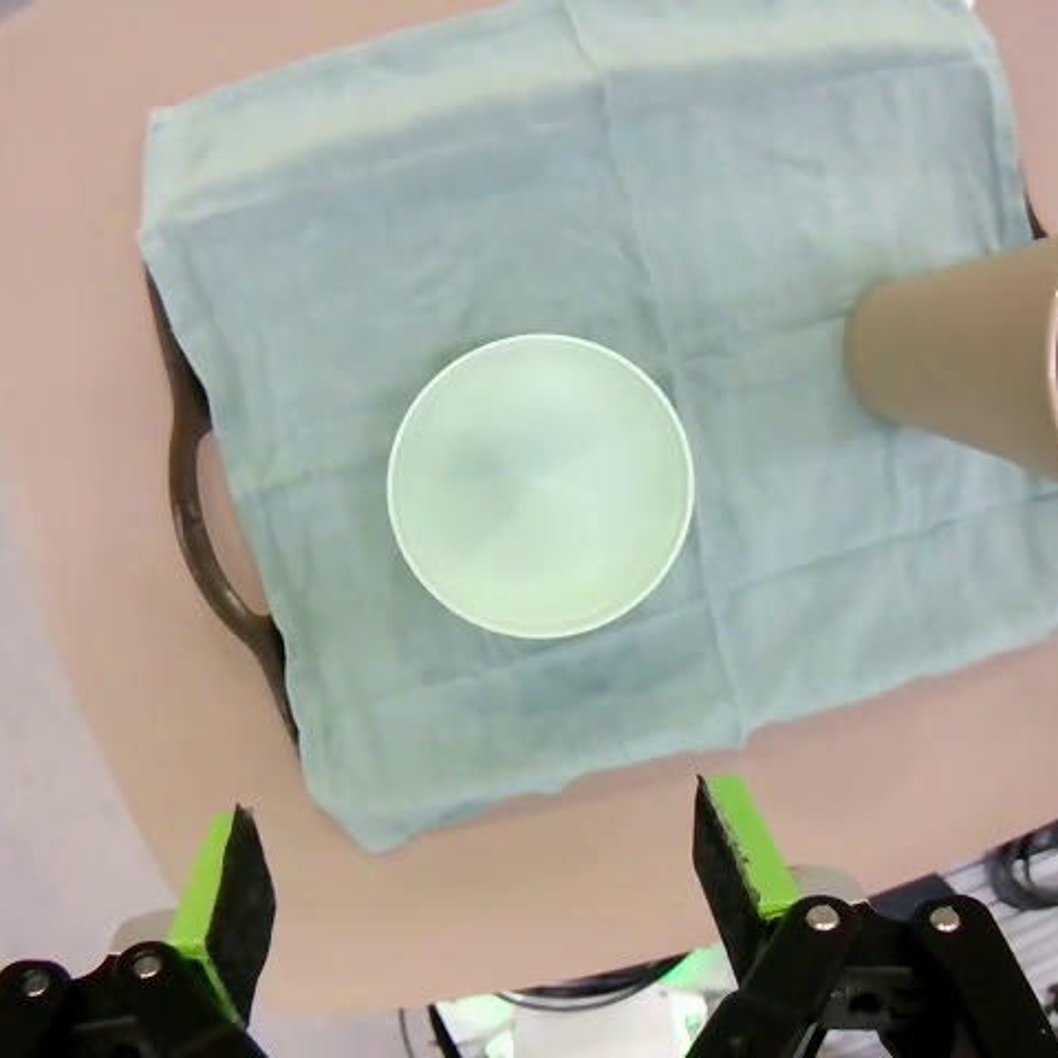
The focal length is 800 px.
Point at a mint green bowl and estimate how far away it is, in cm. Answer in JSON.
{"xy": [543, 488], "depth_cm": 34.0}
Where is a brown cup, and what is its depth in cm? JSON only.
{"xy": [1026, 364], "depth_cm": 18.9}
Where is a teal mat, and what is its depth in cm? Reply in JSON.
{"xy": [739, 221], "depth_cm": 31.9}
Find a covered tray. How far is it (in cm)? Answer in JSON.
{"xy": [192, 512], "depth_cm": 31.7}
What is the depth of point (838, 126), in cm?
30.5
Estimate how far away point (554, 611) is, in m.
0.316
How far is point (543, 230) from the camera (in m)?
0.317
